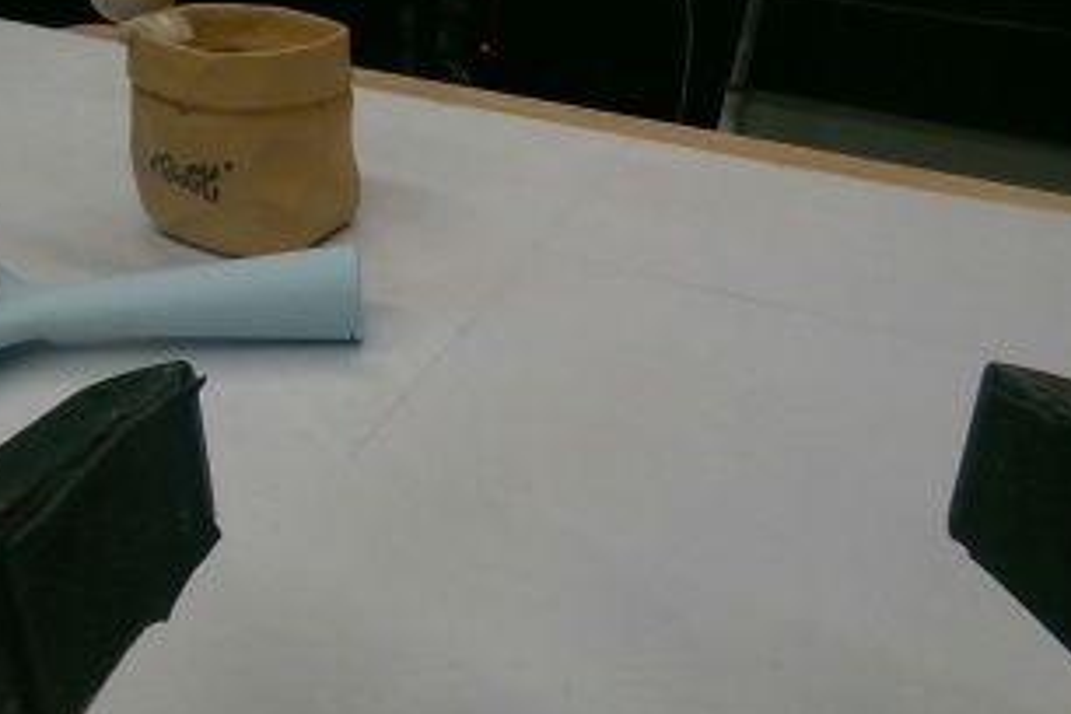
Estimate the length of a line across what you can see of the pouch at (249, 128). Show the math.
Real size ≈ 7.9 cm
Opposite edges: (130, 132), (350, 125)
Size in pixels = √((350 - 130)² + (132 - 125)²) = 220 px
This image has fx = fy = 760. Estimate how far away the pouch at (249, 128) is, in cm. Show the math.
Distance from the camera = focal length · real size / size in pixels = 760 · 7.9 / 220 = 27.3 cm
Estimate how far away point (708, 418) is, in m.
0.225
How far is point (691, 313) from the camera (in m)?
0.274
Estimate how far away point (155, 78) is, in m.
0.254
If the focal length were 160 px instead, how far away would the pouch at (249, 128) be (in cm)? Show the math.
Distance from the camera = focal length · real size / size in pixels = 160 · 7.9 / 220 = 5.7 cm
